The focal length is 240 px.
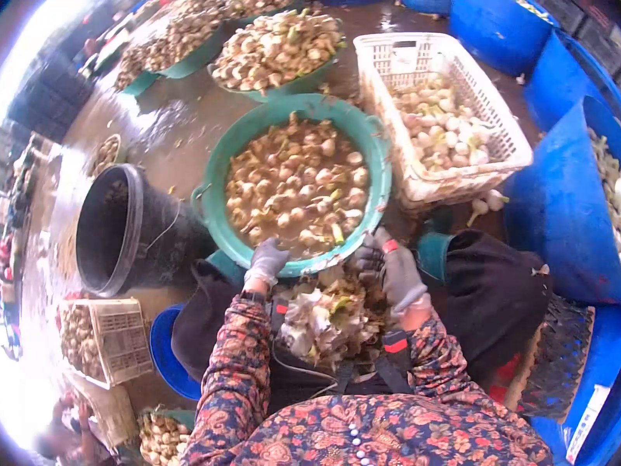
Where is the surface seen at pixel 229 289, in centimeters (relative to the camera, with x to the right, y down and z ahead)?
(-17.6, 12.1, 48.8)

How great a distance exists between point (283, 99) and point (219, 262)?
21.20 inches

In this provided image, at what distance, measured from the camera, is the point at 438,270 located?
453 mm

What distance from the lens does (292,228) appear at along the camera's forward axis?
63.9 cm

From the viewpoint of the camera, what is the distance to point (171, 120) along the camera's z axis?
956 mm

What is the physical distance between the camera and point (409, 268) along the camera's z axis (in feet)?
1.083

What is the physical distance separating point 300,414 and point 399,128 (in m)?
0.551

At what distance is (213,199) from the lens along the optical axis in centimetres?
66.5

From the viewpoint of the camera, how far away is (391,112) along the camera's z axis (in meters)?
0.478

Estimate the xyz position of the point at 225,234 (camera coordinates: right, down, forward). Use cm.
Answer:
(-23.3, 0.4, 62.9)

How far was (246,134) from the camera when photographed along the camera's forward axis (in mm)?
693

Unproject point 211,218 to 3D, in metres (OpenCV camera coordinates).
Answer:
(-0.277, -0.042, 0.632)

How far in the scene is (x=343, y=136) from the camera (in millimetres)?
665

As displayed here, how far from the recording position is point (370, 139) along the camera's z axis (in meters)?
0.588
